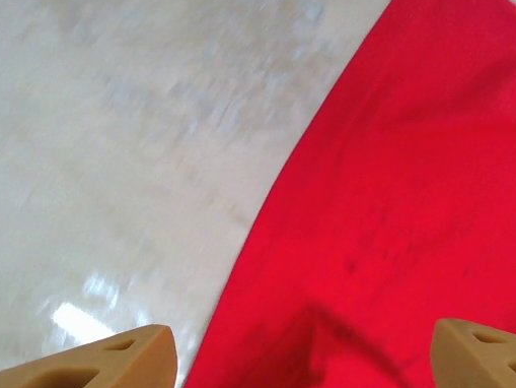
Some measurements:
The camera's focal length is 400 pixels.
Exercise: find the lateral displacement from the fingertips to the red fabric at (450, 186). right: 8.7 centimetres
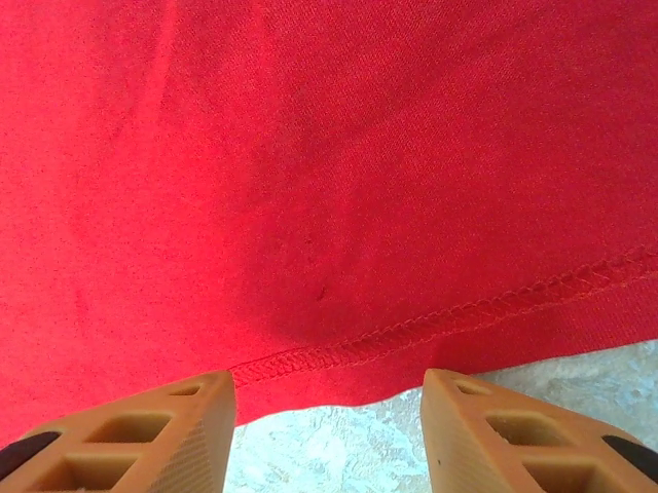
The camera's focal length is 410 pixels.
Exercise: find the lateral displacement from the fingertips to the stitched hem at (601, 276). right: 5.5 centimetres
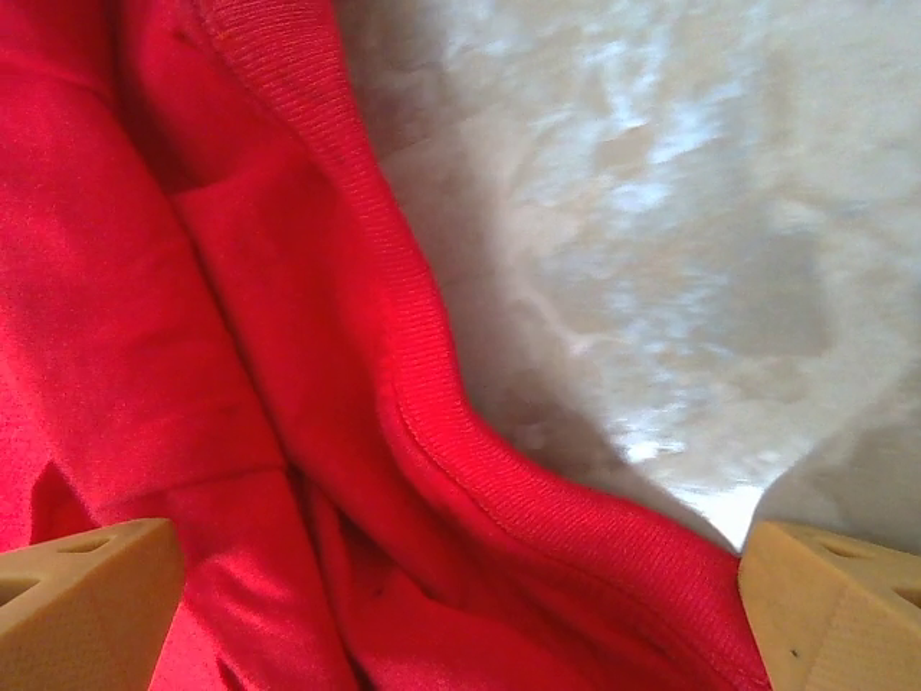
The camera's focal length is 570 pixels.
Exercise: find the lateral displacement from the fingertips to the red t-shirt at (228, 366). left: 4.3 centimetres
